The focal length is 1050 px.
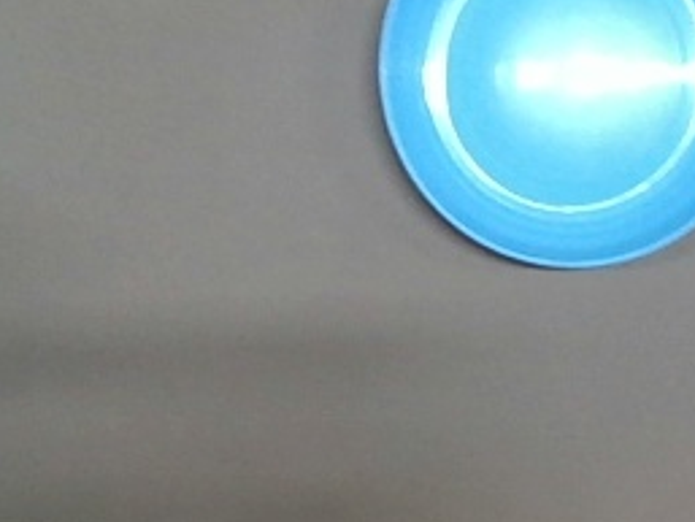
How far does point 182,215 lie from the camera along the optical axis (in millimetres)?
583

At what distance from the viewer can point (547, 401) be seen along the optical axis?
1.860ft

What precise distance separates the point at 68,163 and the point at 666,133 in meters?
0.317

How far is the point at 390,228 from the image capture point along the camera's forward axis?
0.571 m

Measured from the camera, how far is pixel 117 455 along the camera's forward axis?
59.7 centimetres

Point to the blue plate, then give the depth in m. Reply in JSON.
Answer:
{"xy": [577, 66], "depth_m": 0.550}

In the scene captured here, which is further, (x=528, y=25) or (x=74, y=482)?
(x=74, y=482)

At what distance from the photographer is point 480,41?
1.822 feet

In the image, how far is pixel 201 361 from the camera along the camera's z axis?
0.588 metres

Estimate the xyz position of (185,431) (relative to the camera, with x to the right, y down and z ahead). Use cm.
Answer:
(-9.0, 9.6, 59.2)

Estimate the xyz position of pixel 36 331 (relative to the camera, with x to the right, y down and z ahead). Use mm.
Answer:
(-170, 40, 597)

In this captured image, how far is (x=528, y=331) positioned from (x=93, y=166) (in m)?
0.249

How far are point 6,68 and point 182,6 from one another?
3.90 inches

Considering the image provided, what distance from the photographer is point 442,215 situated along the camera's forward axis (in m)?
0.546

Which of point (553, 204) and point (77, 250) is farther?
point (77, 250)

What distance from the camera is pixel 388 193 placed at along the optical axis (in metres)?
0.570

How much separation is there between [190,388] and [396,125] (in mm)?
184
